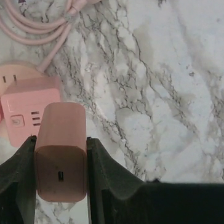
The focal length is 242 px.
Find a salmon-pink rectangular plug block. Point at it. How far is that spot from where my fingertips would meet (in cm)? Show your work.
Where the fingertips would meet: at (67, 142), depth ~ 14.9 cm
Salmon-pink rectangular plug block: at (61, 165), depth ~ 12.0 cm
Forward = object depth - fingertip depth = 12.0 - 14.9 = -2.9 cm
Right of the fingertips ~ -0.2 cm
Down from the fingertips ~ 0.8 cm
Total distance = sqrt(forward**2 + right**2 + down**2) = sqrt((-2.9)**2 + (-0.2)**2 + 0.8**2) = 3.0 cm
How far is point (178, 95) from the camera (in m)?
0.344
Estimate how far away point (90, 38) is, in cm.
30.9
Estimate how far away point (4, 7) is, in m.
0.288
